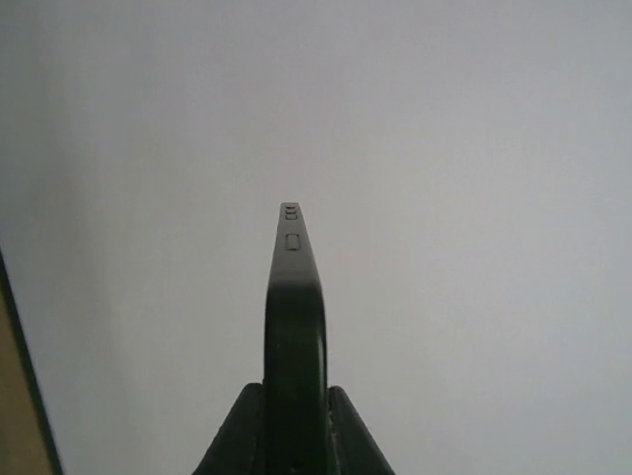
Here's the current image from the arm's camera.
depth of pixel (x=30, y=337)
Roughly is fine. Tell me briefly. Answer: The camera is 479 mm from pixel (x=30, y=337).
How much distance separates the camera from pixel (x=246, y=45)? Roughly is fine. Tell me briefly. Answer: The camera is 497 mm from pixel (x=246, y=45).
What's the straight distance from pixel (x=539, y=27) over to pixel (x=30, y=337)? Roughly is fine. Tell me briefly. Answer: I'd say 635 mm.
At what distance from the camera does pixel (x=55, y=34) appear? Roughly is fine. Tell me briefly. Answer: 503 mm or so.
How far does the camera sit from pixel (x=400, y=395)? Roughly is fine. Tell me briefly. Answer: It's about 469 mm away.
